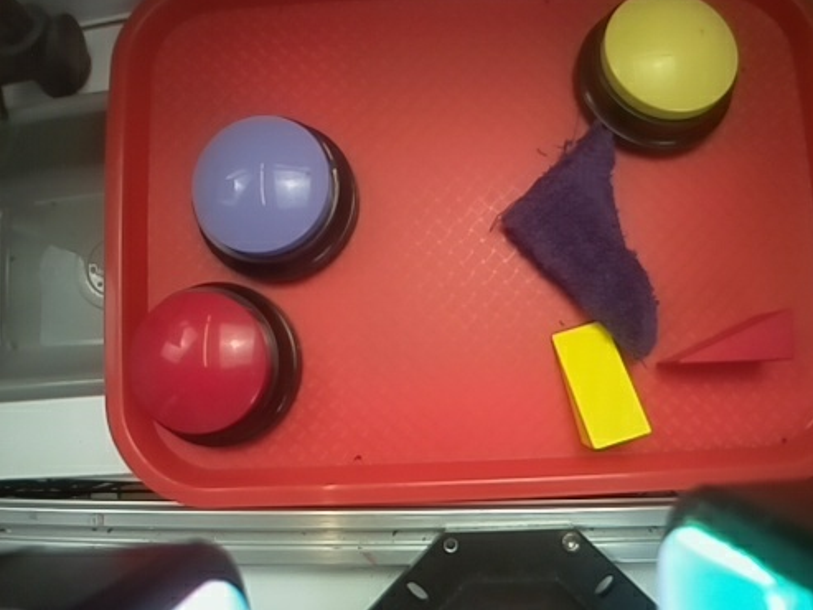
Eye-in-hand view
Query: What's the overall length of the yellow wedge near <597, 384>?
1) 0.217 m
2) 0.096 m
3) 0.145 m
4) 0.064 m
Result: 4
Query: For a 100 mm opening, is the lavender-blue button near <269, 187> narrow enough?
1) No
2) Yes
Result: 2
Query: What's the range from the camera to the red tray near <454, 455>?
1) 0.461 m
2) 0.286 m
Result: 2
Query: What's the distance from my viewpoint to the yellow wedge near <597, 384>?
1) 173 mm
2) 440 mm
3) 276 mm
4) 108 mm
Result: 3
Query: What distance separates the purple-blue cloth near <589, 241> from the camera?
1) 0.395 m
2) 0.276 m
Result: 2
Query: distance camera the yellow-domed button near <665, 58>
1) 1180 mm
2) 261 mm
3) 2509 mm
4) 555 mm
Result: 2
